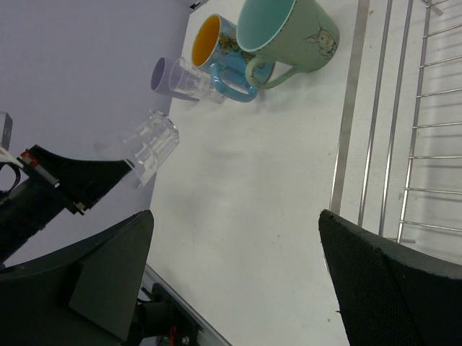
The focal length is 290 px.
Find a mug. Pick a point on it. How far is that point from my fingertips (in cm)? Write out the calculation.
Where the fingertips would meet: at (234, 211), depth ≈ 14.9 cm
Mug: at (292, 32), depth ≈ 32.0 cm
Forward = object depth − fingertip depth = 32.0 − 14.9 = 17.1 cm
Right of the fingertips ≈ 6.5 cm
Down from the fingertips ≈ -18.2 cm
Straight-line distance = √(forward² + right² + down²) = √(17.1² + 6.5² + (-18.2)²) = 25.8 cm
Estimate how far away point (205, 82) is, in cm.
53.9
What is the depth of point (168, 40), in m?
0.810
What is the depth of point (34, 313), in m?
0.063
